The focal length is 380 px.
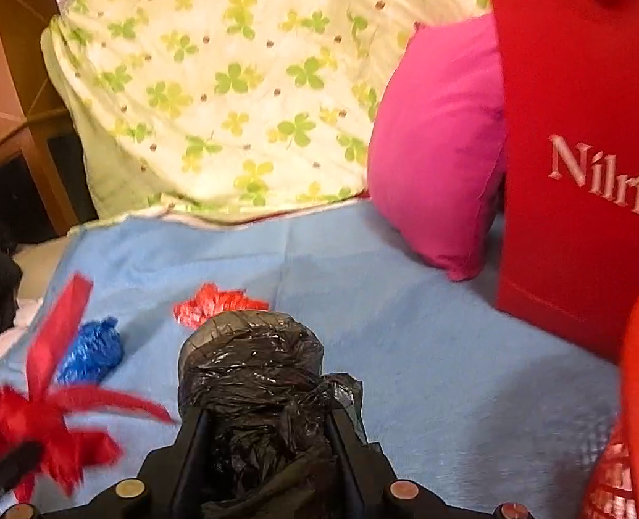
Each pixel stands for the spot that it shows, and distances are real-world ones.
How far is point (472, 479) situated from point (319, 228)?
0.514 meters

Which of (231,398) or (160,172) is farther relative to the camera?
(160,172)

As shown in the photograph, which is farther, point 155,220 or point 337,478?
point 155,220

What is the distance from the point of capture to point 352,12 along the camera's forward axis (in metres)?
0.734

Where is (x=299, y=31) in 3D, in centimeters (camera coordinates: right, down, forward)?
(-3.0, -61.0, 88.2)

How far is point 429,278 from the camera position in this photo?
1.459 ft

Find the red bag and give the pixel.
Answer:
[626, 141]

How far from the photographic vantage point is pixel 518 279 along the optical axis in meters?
0.331

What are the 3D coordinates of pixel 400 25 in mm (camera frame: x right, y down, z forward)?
(182, -482, 662)

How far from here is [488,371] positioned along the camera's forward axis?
0.988 feet

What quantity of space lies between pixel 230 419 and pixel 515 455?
228mm

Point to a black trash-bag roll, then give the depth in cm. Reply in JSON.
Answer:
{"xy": [255, 375], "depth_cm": 11.8}

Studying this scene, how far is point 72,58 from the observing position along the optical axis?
86.3 centimetres

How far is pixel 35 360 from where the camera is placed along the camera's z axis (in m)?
0.186

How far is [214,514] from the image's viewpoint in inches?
2.88

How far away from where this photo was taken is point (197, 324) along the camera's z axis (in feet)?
1.254

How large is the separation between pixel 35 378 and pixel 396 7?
82.2 cm

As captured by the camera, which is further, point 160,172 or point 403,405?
point 160,172

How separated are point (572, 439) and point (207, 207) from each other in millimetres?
834
